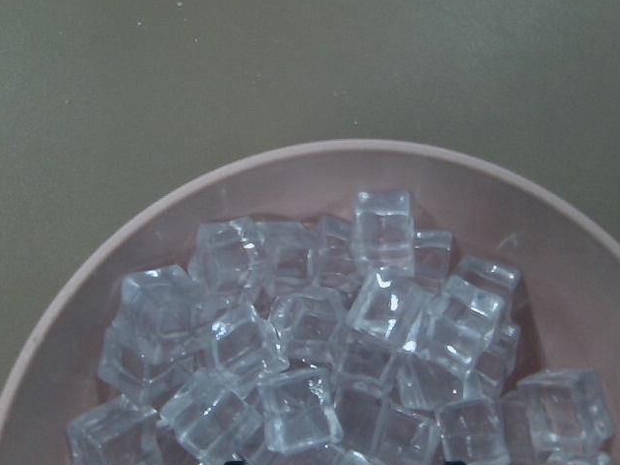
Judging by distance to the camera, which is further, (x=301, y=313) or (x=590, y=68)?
(x=590, y=68)

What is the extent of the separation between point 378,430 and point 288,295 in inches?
2.38

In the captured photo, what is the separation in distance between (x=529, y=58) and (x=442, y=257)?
6.07 inches

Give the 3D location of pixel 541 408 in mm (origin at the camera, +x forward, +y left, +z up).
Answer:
(161, -82, -62)

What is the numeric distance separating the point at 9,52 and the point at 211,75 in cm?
11.3

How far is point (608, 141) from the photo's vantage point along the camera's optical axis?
248mm

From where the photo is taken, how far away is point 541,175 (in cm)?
24.3

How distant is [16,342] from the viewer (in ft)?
0.722

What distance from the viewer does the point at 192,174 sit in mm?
241

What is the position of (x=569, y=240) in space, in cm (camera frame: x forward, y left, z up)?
(14.2, -8.1, -0.3)

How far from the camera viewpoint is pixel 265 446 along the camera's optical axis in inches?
6.12

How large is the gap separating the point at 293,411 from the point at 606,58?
0.844 feet

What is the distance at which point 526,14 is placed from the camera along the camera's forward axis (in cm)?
26.4

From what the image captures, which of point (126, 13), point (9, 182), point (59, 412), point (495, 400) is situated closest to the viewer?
point (59, 412)

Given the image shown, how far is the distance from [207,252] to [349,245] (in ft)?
0.164

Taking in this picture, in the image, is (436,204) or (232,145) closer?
(436,204)

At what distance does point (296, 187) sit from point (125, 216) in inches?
4.75

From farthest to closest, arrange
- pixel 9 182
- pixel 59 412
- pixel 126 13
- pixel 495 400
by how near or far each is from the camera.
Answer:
pixel 126 13 > pixel 9 182 > pixel 495 400 > pixel 59 412

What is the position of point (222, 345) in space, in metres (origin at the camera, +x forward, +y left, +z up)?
(0.156, 0.030, -0.038)

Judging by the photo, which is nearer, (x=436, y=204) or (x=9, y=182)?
(x=436, y=204)

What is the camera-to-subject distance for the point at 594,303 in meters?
0.151

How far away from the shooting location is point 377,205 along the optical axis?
16.3 centimetres

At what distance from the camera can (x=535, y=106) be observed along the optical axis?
25.1cm
